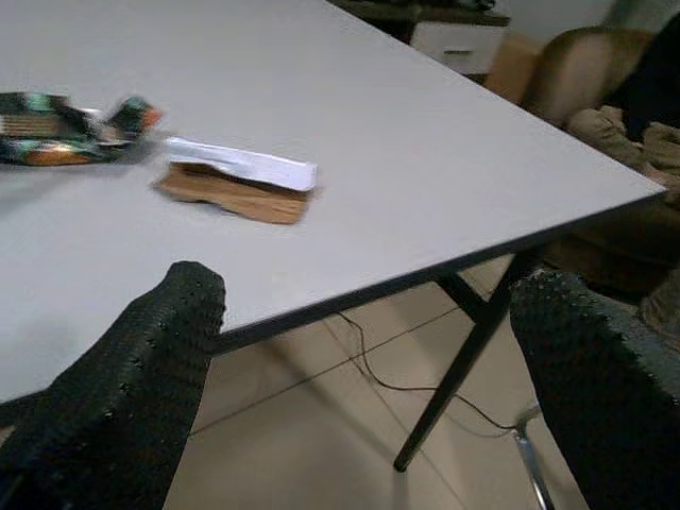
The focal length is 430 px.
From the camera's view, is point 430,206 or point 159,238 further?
point 430,206

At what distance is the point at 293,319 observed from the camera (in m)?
0.213

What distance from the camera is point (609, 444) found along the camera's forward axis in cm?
7.0

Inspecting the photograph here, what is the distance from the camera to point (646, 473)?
0.063 meters

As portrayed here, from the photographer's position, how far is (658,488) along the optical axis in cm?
6.2

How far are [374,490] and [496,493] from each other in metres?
0.257

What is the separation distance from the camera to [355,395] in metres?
0.984

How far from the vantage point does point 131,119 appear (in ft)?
0.886

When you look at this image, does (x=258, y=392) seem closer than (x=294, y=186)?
No

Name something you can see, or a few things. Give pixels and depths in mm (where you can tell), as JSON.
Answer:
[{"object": "thin cable", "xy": [367, 366]}, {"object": "scrap", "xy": [239, 181], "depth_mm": 276}]

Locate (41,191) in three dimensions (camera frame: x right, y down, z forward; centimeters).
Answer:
(-16.2, -3.2, 23.5)

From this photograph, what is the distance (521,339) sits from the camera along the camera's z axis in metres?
0.099

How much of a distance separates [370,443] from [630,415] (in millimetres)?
923

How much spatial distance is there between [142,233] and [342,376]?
85.8 centimetres

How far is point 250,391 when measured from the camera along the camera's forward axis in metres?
0.951

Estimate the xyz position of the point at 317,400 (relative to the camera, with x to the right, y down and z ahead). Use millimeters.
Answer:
(-50, 334, 962)

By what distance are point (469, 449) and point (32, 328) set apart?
0.955m

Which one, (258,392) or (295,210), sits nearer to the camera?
(295,210)
